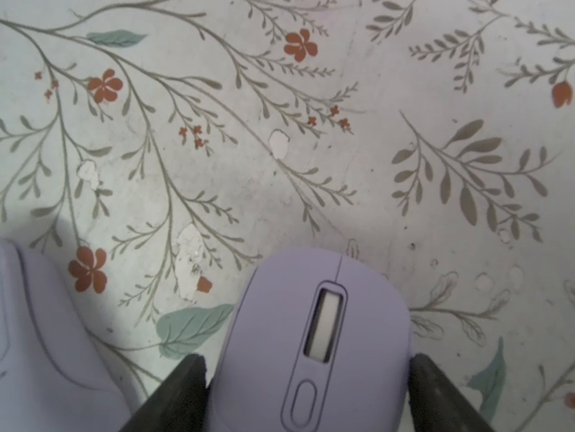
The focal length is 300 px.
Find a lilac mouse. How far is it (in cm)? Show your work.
Position in the image: (280, 335)
Edge pixels: (220, 358), (406, 383)
Size in pixels = √((406 − 220)² + (383 − 358)²) = 188 px
Actual size ≈ 5.1 cm
Distance = focal length × actual size / size in pixels = 300 × 5.1 / 188 = 8.1 cm
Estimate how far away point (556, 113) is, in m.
0.122
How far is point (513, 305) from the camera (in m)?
0.114
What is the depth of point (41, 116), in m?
0.140
